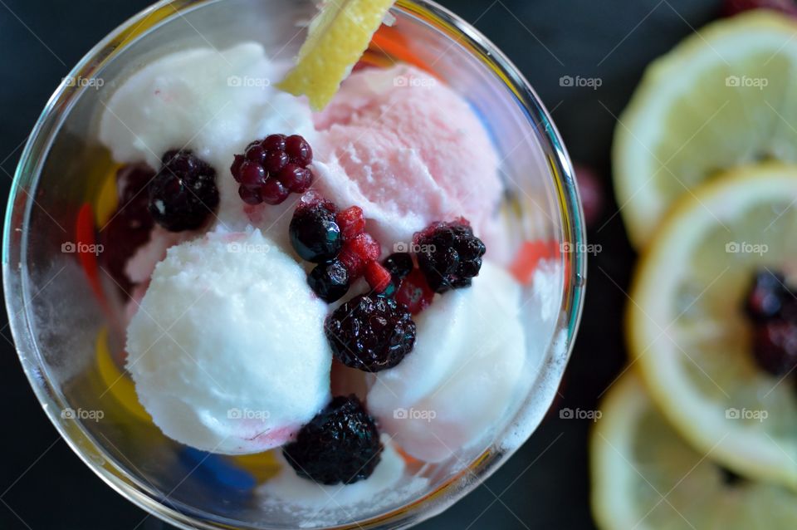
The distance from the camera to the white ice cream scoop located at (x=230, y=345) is 0.206 m.
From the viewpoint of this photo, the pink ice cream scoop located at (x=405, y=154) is 0.223 m away.
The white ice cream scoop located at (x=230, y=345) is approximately 0.046 m in width.
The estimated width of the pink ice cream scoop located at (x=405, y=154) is 0.044 m.
